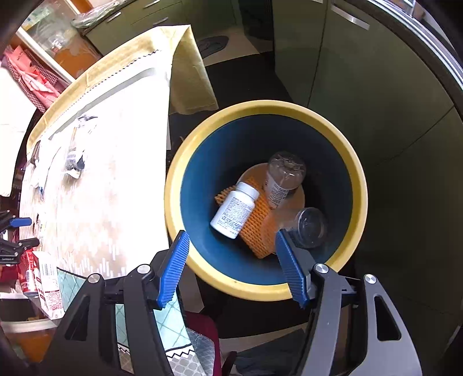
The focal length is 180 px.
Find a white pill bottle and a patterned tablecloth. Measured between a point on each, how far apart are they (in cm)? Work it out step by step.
White pill bottle: pixel (234, 210), depth ≈ 26.1 cm
Patterned tablecloth: pixel (110, 173), depth ≈ 16.9 cm
Gap in the image plane ≈ 15.0 cm
Depth gap = 26.1 − 16.9 = 9.2 cm
Distance = √(gap in the image plane² + depth gap²) = √(15.0² + 9.2²) = 17.6 cm
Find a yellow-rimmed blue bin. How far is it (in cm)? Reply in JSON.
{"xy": [185, 162], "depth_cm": 21.0}
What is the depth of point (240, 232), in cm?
28.2
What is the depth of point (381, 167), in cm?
34.0
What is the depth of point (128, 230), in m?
0.150
